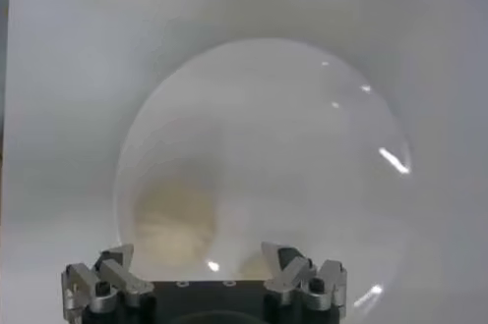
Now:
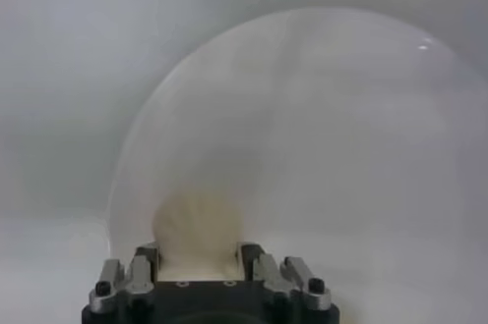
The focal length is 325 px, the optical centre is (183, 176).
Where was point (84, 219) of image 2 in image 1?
[90, 207]
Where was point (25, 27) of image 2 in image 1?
[37, 55]
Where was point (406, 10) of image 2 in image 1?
[325, 42]
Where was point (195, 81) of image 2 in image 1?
[175, 96]
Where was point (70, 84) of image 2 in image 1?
[75, 100]
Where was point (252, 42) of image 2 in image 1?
[216, 67]
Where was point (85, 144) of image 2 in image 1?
[89, 147]
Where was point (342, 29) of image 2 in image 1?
[280, 57]
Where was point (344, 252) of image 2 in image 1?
[292, 222]
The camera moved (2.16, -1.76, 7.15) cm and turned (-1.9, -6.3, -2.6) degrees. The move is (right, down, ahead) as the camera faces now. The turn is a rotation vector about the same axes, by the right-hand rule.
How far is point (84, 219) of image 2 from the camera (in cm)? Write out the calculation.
Same point in image 1: (90, 207)
Lens distortion: small
Without the rotation = (90, 207) rotated by (1.9, 6.3, 2.6) degrees = (127, 192)
Shift in x = 127 - 84 = 43 px
Pixels from centre = 127 - 183 = -56 px
Depth = (focal length × move right - pixels from centre × move ahead) / shift = (325 × 2.16 - (-56) × 7.15) / 43 = (702 - (-400.4)) / 43 = 1102.4 / 43 = 25.6 cm
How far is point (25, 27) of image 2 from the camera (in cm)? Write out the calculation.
Same point in image 1: (37, 55)
Lens distortion: small
Without the rotation = (37, 55) rotated by (1.9, 6.3, 2.6) degrees = (82, 42)
Shift in x = 82 - 25 = 57 px
Pixels from centre = 82 - 183 = -101 px
Depth = (focal length × move right - pixels from centre × move ahead) / shift = (325 × 2.16 - (-101) × 7.15) / 57 = (702 - (-722.15)) / 57 = 1424.15 / 57 = 25.0 cm
